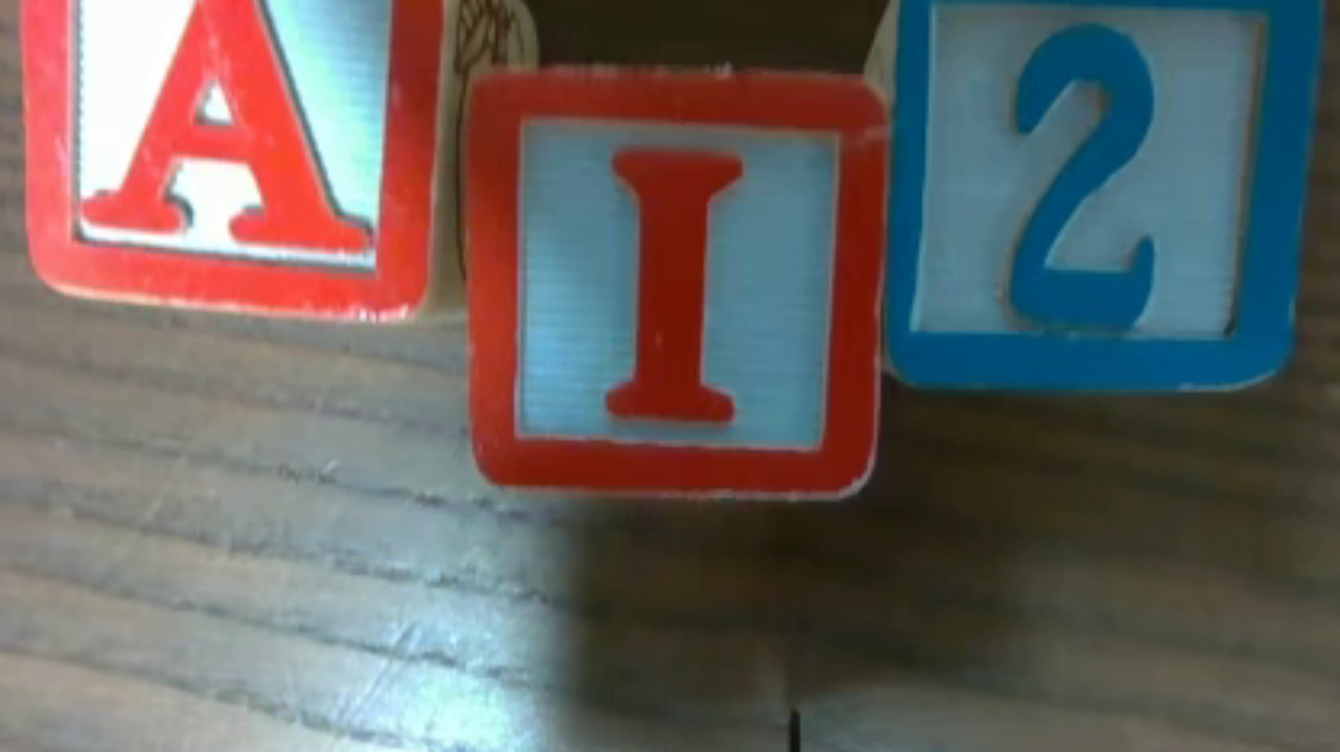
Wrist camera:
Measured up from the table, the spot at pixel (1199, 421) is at 0 millimeters.
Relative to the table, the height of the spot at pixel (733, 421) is 30 millimeters.
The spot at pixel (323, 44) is 30 millimeters above the table.
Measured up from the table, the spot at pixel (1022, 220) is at 30 millimeters.
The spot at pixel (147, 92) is 30 millimeters above the table.
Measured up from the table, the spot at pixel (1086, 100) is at 30 millimeters.
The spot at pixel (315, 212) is 30 millimeters above the table.
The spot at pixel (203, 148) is 30 millimeters above the table.
